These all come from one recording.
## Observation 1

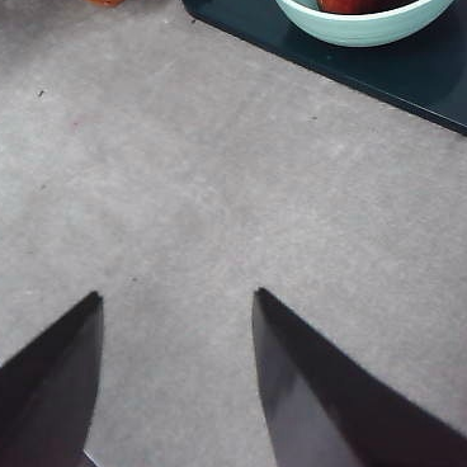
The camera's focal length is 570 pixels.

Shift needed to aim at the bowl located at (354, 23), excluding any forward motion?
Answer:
right by 9.2 centimetres / up by 3.7 centimetres
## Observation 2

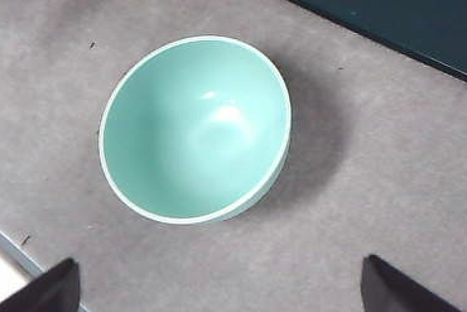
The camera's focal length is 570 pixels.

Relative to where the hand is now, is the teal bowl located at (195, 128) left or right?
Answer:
left
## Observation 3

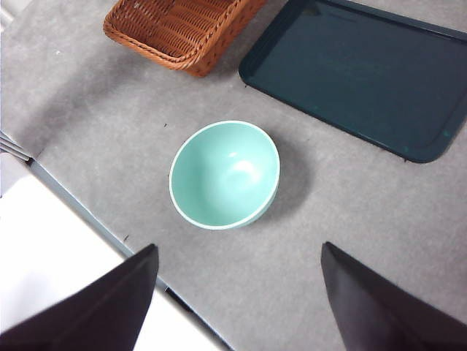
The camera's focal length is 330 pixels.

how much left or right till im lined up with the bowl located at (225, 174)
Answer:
left by 1.6 centimetres
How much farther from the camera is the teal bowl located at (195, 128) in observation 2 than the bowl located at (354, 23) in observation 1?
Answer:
9.1 centimetres
